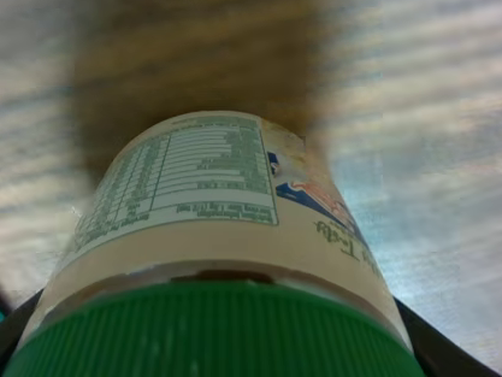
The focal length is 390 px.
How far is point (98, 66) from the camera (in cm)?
9.9
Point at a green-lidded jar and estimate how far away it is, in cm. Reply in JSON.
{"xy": [217, 281], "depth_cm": 5.2}
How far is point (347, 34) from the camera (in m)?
0.095
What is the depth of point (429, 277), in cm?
13.0
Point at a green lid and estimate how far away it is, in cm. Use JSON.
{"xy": [217, 329], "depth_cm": 4.7}
